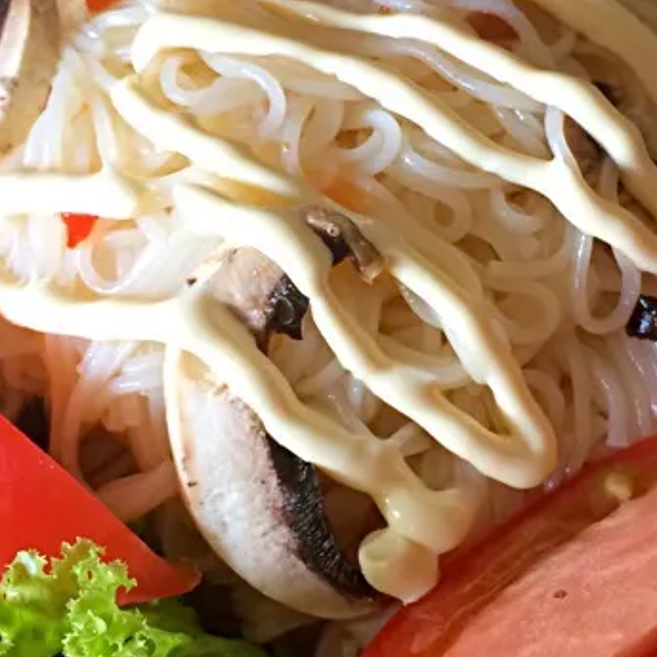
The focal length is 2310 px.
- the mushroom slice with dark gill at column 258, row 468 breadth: 2.2 cm
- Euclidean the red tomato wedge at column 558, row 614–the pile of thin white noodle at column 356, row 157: 6.1 cm
